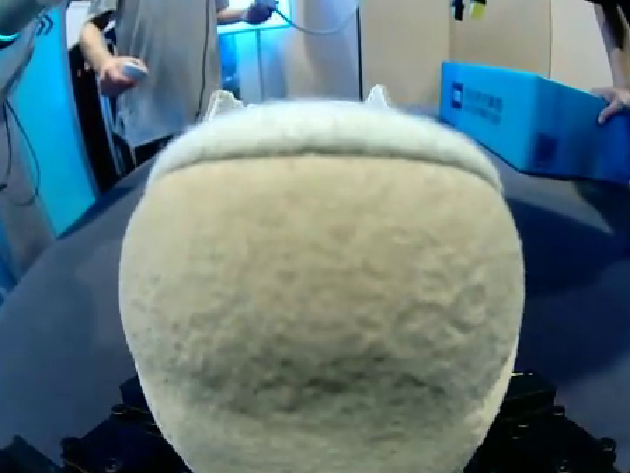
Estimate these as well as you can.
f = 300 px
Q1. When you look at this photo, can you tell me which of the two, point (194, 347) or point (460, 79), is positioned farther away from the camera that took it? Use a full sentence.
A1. Checking point (194, 347) against point (460, 79), the farther from the camera turns out to be point (460, 79).

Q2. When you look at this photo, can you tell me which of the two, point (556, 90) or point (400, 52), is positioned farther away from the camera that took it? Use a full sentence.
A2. Checking point (556, 90) against point (400, 52), the farther from the camera turns out to be point (400, 52).

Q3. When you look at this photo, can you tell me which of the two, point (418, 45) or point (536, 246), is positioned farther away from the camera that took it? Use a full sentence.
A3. Checking point (418, 45) against point (536, 246), the farther from the camera turns out to be point (418, 45).

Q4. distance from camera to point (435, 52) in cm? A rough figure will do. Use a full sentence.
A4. Point (435, 52) is at a depth of 155 cm.

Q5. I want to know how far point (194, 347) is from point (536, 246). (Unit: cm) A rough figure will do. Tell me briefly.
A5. Straight-line distance, point (194, 347) to point (536, 246): 25 cm.

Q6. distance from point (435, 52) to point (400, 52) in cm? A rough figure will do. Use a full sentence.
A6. The direct distance between point (435, 52) and point (400, 52) works out to 26 cm.

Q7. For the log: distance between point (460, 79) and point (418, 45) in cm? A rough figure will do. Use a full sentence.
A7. A straight line from point (460, 79) to point (418, 45) would be 144 cm long.

